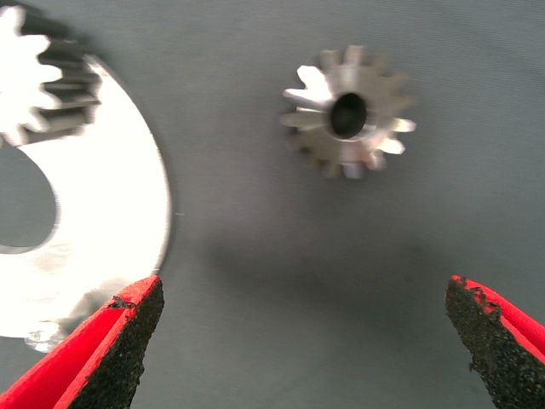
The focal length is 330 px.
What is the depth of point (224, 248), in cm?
14.4
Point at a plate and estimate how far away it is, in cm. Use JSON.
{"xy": [102, 221], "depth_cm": 13.2}
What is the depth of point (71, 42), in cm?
10.8
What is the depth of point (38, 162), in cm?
12.4
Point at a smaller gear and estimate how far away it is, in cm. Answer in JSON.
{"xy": [348, 112], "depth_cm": 10.8}
